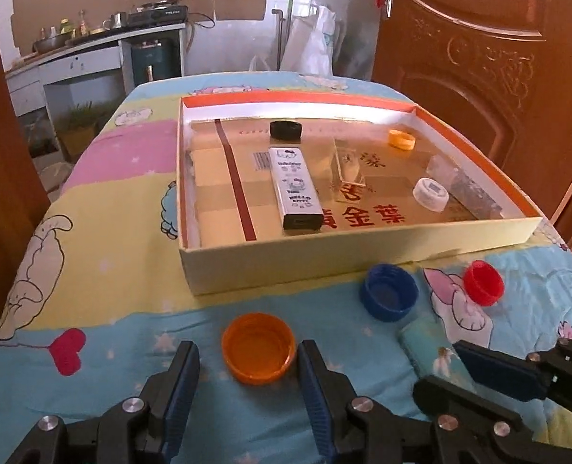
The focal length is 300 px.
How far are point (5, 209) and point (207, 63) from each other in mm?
1967

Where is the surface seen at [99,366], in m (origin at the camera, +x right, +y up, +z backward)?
(-0.082, -0.058, -0.101)

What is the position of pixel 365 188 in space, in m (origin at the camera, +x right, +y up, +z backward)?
(0.063, 0.035, -0.224)

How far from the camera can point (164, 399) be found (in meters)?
0.071

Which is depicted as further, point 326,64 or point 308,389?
point 326,64

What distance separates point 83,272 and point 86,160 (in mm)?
154

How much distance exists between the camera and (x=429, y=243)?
0.532 feet

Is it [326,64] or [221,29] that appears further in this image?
[221,29]

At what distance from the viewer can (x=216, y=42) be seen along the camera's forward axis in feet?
5.330

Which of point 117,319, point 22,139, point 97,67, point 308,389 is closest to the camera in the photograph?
point 308,389

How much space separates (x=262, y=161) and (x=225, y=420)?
18.5cm

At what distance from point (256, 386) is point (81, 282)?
111mm

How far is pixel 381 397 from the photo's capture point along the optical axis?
111mm

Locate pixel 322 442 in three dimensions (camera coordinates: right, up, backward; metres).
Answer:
(0.013, -0.060, -0.069)

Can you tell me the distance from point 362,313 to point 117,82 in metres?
1.948

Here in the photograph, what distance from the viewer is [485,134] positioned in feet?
1.933

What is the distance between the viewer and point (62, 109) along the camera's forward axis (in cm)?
132.6

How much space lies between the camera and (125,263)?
14.6 centimetres

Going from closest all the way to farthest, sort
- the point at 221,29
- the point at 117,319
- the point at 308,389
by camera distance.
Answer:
the point at 308,389
the point at 117,319
the point at 221,29

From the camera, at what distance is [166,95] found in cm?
39.9

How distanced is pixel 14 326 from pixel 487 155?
863 mm

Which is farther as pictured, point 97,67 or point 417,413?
point 97,67

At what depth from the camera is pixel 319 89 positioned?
0.456m
